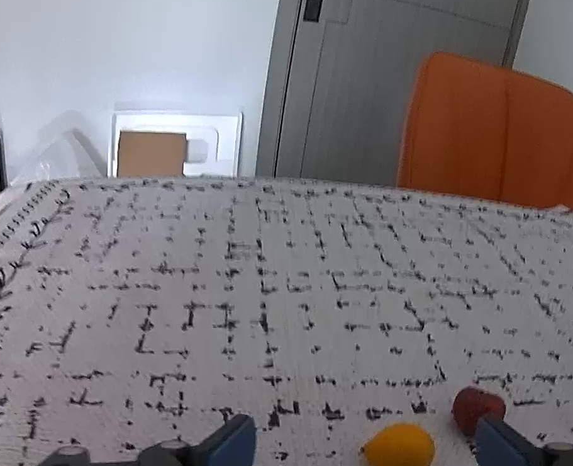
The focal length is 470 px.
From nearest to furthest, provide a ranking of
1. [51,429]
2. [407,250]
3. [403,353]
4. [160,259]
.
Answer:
1. [51,429]
2. [403,353]
3. [160,259]
4. [407,250]

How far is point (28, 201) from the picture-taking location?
387 millimetres

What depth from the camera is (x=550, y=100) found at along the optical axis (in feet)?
2.508

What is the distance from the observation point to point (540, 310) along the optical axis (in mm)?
298

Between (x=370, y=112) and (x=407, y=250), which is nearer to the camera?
(x=407, y=250)

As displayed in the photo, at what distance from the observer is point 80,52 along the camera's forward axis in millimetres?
1487

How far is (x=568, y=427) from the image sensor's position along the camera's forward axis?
0.655ft

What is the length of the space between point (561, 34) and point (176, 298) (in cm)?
159.1

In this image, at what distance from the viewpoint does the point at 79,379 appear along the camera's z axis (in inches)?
8.04

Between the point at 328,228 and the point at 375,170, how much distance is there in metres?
1.442

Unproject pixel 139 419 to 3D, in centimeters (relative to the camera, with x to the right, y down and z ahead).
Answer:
(-6.7, 7.8, 18.7)

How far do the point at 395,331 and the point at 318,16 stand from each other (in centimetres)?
148.6

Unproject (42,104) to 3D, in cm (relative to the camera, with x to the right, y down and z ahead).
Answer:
(-92.5, -50.8, 154.5)

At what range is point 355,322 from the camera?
0.864ft

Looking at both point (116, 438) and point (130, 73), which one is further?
point (130, 73)

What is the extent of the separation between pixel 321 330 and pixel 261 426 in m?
0.076

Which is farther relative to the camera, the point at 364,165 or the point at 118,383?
the point at 364,165

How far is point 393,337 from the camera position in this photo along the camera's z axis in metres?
0.255

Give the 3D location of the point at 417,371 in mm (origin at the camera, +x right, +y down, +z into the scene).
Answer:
(68, 72, 230)

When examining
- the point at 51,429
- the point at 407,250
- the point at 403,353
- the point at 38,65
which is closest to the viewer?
the point at 51,429

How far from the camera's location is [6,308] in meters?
0.251

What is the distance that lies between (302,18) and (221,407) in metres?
1.541

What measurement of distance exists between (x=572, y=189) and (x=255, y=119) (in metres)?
1.157
